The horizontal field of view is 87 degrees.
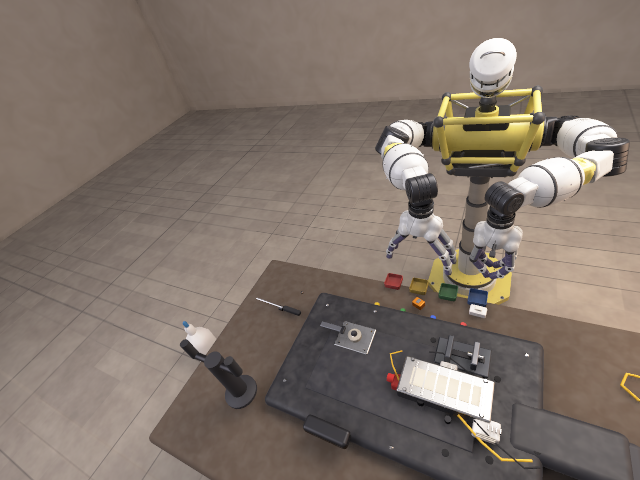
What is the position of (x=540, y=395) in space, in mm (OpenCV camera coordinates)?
(781, 551, 1186)

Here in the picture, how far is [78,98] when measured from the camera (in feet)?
17.93

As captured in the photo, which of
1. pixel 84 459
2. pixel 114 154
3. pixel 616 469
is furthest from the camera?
pixel 114 154

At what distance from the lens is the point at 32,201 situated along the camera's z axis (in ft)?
16.78

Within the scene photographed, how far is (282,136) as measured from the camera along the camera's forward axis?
17.402 feet

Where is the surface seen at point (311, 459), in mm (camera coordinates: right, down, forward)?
(-32, 819, 1250)

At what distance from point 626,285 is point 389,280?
1.79 metres

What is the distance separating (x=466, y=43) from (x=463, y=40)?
0.183 ft

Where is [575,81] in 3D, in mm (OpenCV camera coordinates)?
(3210, -1991, 4207)

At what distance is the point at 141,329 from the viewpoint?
2983 mm

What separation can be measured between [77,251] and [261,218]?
242.5cm

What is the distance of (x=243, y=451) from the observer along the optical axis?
1.32 meters

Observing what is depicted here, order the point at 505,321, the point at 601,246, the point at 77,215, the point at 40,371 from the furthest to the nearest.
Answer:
the point at 77,215 → the point at 40,371 → the point at 601,246 → the point at 505,321

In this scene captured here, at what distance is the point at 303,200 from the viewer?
3.88 metres

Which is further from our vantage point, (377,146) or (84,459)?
(84,459)

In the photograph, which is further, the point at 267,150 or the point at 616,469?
the point at 267,150

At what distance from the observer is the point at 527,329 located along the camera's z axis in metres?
1.42

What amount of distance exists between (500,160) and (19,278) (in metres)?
5.17

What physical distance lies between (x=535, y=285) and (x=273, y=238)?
233.6 cm

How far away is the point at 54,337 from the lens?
10.363 feet

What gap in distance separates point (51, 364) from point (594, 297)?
4.31 metres

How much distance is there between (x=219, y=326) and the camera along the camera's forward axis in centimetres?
280.9

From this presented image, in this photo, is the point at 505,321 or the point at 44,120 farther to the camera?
the point at 44,120
